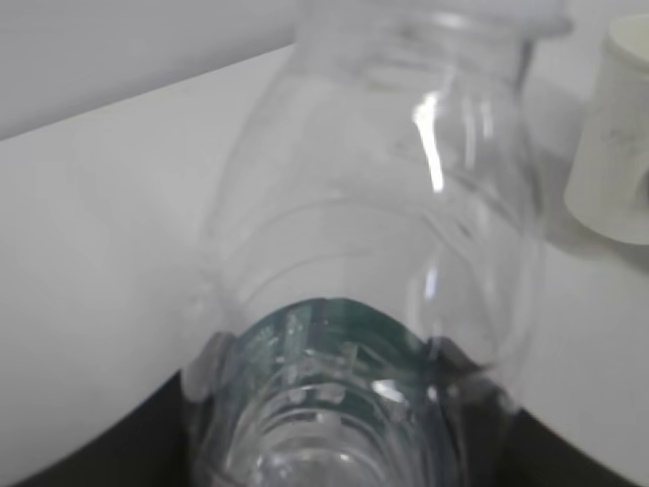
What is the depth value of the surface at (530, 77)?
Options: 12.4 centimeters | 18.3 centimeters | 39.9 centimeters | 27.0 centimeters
39.9 centimeters

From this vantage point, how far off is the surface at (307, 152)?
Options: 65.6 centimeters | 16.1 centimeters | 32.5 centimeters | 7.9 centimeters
32.5 centimeters

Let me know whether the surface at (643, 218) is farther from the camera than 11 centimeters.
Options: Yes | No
Yes

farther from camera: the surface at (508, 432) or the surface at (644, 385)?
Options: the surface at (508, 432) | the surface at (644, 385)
the surface at (644, 385)

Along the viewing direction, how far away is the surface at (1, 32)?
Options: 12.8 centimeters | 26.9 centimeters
26.9 centimeters

